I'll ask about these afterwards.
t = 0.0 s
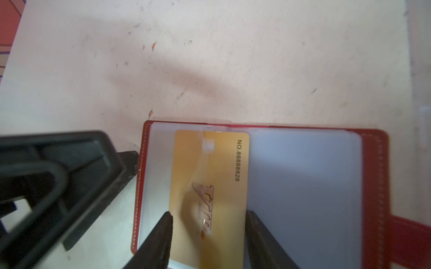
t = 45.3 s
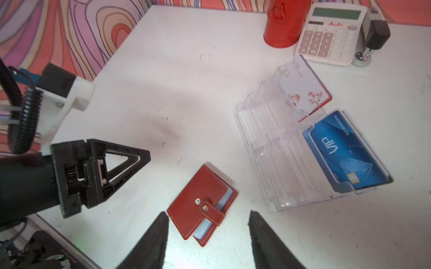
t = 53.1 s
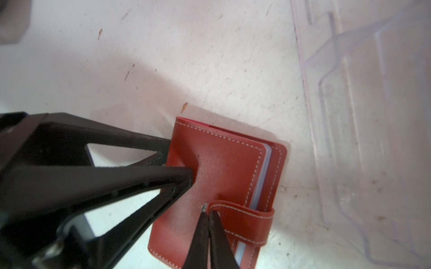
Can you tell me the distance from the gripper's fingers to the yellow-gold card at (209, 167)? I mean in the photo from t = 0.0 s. Approximately 3.0 cm
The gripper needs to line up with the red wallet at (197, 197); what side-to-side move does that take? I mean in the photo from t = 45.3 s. 1.3 cm to the left
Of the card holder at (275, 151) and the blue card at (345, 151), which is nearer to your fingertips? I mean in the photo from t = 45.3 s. The blue card
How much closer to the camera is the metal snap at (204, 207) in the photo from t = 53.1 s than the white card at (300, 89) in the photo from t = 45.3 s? 13.0 cm
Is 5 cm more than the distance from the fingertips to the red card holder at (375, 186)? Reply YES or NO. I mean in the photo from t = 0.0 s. NO
